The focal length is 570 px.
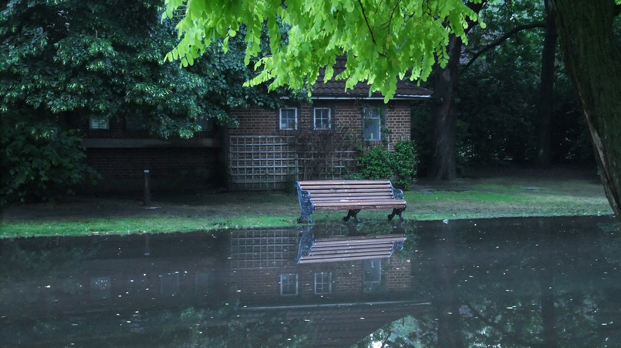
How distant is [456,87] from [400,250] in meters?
17.0

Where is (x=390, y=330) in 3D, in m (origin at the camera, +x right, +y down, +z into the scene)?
(0.79, 1.54, 5.58)

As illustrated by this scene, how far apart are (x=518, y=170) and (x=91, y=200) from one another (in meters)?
21.0

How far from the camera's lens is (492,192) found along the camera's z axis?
20047 mm

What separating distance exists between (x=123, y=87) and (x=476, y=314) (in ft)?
32.3

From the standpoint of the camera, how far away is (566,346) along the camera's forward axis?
5.11m

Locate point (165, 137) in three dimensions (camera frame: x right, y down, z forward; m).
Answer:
(-3.68, -0.94, 14.36)

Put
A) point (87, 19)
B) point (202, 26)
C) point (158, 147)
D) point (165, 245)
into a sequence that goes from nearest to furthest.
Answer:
point (202, 26)
point (165, 245)
point (87, 19)
point (158, 147)

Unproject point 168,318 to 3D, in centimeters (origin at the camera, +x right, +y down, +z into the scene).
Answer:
(-149, 152, 596)

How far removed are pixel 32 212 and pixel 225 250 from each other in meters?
7.28

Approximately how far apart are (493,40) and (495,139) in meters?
6.20

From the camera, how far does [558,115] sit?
30.7 meters

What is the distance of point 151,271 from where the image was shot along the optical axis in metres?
8.09

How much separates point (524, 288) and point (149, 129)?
33.3 feet

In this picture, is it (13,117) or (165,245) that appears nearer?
(165,245)

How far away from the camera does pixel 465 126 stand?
2742 cm

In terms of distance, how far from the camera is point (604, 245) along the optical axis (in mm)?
9883

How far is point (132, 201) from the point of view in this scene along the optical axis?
56.4 ft

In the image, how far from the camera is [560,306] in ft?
20.7

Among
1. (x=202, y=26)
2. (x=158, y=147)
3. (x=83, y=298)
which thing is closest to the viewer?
(x=202, y=26)

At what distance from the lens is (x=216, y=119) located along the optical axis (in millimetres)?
16422

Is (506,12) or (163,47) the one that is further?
(506,12)

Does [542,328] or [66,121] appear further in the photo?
[66,121]
